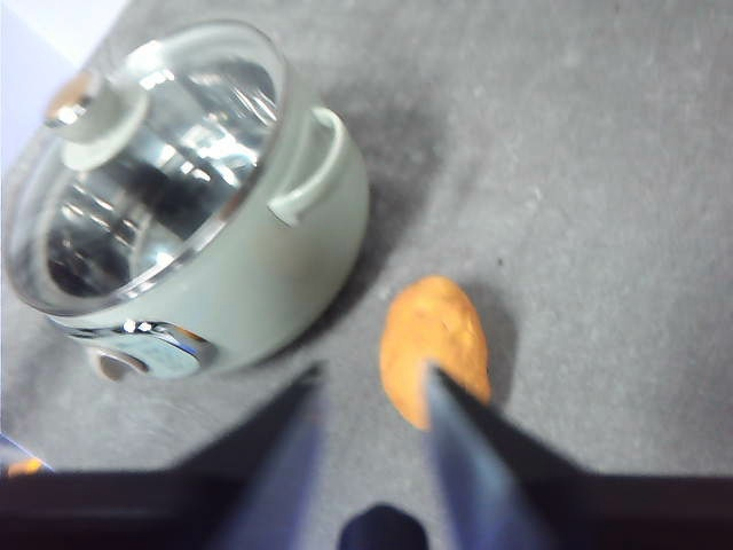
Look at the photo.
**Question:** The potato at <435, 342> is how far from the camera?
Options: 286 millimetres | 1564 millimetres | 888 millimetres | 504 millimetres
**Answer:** 286 millimetres

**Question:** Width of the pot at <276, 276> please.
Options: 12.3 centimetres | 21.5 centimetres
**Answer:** 21.5 centimetres

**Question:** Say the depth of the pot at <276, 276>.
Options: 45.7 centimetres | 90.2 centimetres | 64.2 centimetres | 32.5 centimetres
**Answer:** 32.5 centimetres

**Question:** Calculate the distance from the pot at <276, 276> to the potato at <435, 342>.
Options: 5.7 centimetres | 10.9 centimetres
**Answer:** 10.9 centimetres

